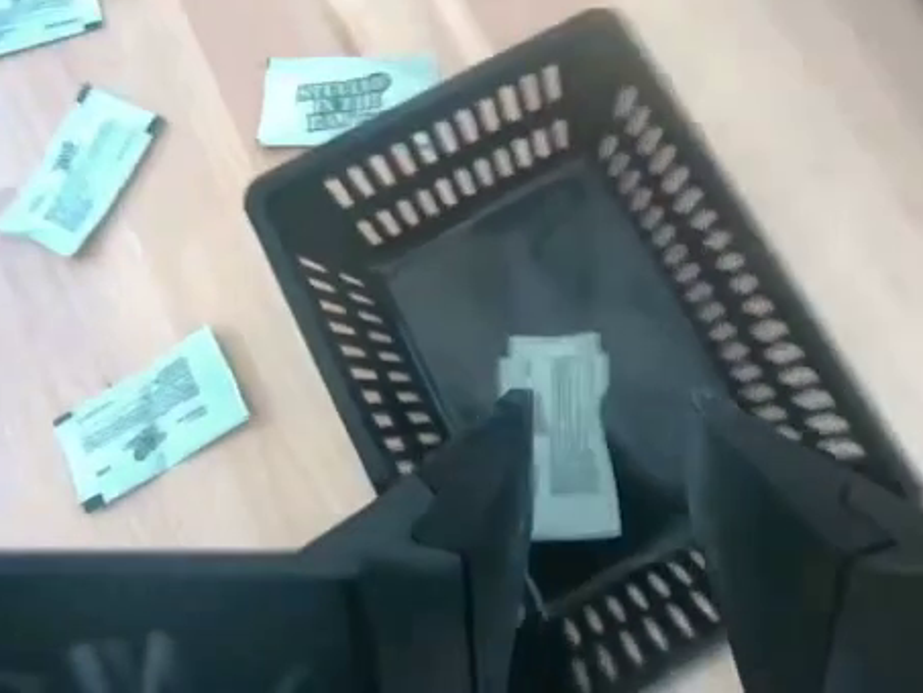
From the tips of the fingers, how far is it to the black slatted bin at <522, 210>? 127 millimetres
